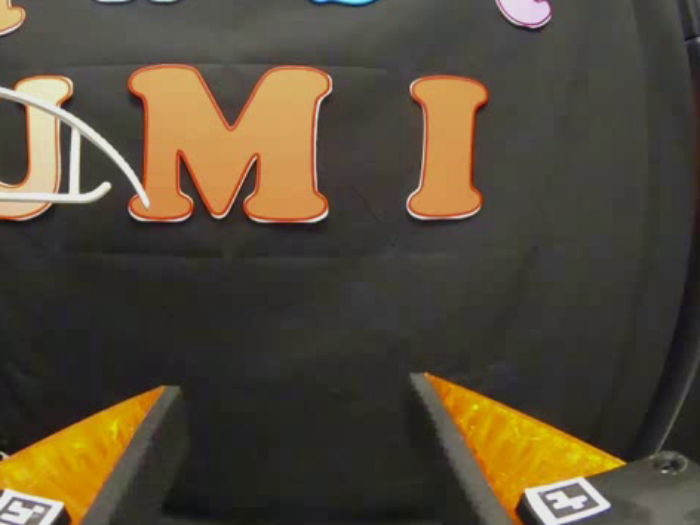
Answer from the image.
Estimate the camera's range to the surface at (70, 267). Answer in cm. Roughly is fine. 82 centimetres
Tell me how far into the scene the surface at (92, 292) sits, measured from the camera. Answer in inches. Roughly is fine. 33 inches
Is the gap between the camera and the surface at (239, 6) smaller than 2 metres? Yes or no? yes
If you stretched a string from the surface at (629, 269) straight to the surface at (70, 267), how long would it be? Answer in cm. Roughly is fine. 127 centimetres
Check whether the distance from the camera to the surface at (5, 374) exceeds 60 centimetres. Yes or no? yes
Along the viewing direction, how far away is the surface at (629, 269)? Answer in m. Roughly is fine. 1.04 metres
